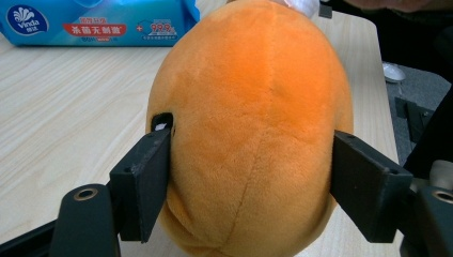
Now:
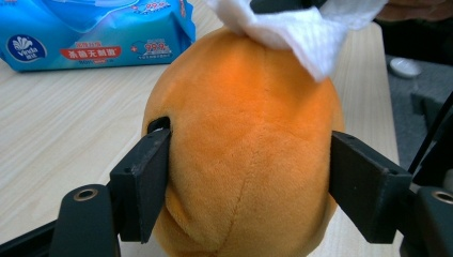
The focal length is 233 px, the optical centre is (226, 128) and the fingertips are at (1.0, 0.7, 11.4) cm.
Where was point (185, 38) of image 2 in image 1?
[190, 21]
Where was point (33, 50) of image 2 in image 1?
[34, 23]
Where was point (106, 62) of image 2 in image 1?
[109, 41]
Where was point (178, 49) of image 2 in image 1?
[183, 32]
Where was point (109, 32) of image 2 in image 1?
[115, 9]
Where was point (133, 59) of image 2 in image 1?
[137, 39]
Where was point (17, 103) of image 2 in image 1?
[16, 76]
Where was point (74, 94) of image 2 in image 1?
[76, 70]
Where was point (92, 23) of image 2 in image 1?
out of view
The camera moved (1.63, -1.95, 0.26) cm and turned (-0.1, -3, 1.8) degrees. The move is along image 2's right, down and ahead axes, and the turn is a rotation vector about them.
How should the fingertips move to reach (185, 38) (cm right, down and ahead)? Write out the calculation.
Match in image 1: (190, 21)
Lens distortion: small
Without the rotation = (190, 21) rotated by (0.1, 3, -1.8) degrees = (199, 22)
Disparity in y = 22 - 38 = -16 px
Pixels from centre = 22 - 128 = -106 px
Depth = (focal length * move down - pixels from centre * move ahead) / disparity = (233 * (-1.95) - (-106) * 0.26) / (-16) = (-454.35 - (-27.56)) / (-16) = -426.79 / (-16) = 26.7 cm
Right of the camera = (x - centre x) * depth / focal length = (185 - 226) * 26.7 / 233 = -4.7 cm
Down from the camera = (y - centre y) * depth / focal length = (38 - 128) * 26.7 / 233 = -10.3 cm
From the fingertips = (right, down, depth) - fingertips = (-4.7, -10.3, 26.7) - (1.0, 0.7, 11.4) = (-5.7, -11.0, 15.3) cm
Between the fingers? no
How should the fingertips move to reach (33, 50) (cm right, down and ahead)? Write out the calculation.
Match in image 1: (34, 23)
Lens distortion: small
Without the rotation = (34, 23) rotated by (0.1, 3, -1.8) degrees = (51, 32)
Disparity in x = 51 - 33 = 18 px
Pixels from centre = 51 - 226 = -175 px
Depth = (focal length * move right - pixels from centre * move ahead) / disparity = (233 * 1.63 - (-175) * 0.26) / 18 = (379.79 - (-45.5)) / 18 = 425.29 / 18 = 23.6 cm
Right of the camera ≈ -19.8 cm
Down from the camera ≈ -8.0 cm
From the fingertips = (right, down, depth) - fingertips = (-19.8, -8.0, 23.6) - (1.0, 0.7, 11.4) = (-20.8, -8.7, 12.2) cm
Between the fingers? no
